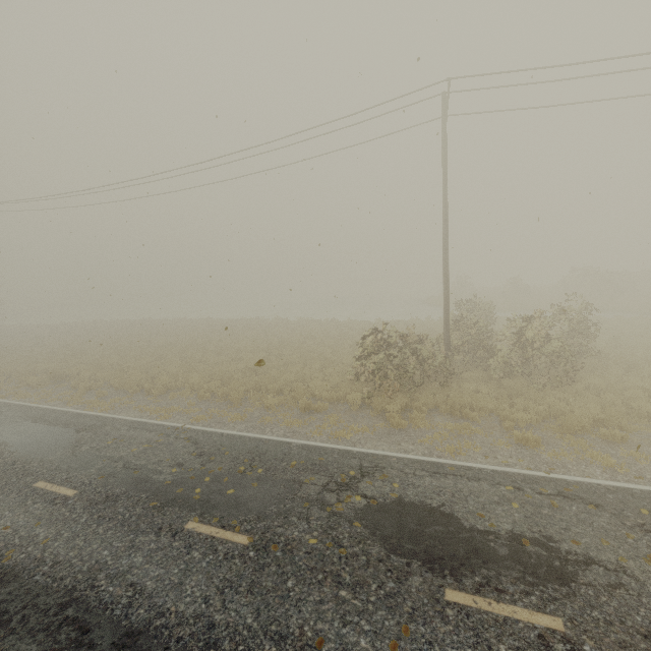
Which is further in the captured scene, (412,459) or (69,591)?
(412,459)

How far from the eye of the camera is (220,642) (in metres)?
4.55

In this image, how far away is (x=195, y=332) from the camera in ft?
89.3

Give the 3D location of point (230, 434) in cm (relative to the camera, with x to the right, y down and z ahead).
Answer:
(-304, 350, 1041)

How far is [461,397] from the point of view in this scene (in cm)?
1179

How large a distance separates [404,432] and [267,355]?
36.5 feet

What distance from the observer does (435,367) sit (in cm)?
1372

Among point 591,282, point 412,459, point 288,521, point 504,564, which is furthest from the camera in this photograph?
point 591,282

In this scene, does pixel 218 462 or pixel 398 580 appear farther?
pixel 218 462

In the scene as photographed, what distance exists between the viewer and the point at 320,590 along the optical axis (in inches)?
202

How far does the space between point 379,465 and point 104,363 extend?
19.9 metres

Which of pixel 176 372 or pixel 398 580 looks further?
pixel 176 372

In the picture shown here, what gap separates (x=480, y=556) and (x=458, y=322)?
9.99 meters

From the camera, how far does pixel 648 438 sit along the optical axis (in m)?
8.84

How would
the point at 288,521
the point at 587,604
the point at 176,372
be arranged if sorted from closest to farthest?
1. the point at 587,604
2. the point at 288,521
3. the point at 176,372

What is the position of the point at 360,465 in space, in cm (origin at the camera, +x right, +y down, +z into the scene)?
(90, 357, 831)

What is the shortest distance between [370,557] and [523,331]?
1067 centimetres

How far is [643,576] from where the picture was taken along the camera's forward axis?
4992 mm

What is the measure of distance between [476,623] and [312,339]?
19.4 meters
